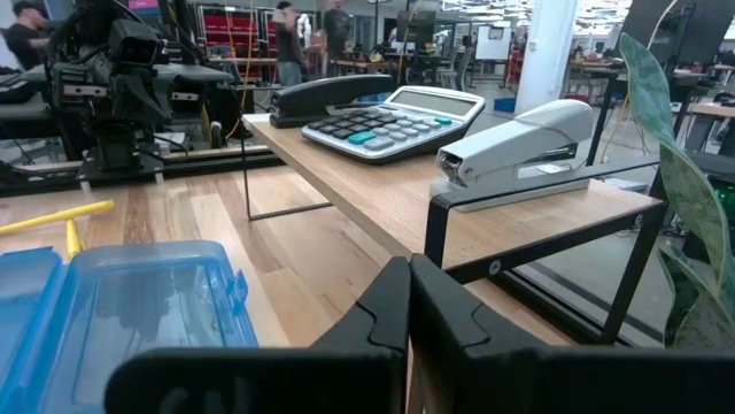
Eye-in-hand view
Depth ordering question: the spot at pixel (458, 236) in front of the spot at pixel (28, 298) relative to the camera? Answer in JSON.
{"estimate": true}
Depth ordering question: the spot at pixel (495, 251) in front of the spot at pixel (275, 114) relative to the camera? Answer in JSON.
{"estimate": true}
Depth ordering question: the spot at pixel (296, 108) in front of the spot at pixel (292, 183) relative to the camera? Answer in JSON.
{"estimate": true}
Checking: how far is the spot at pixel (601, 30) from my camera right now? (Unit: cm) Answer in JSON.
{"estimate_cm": 276.4}
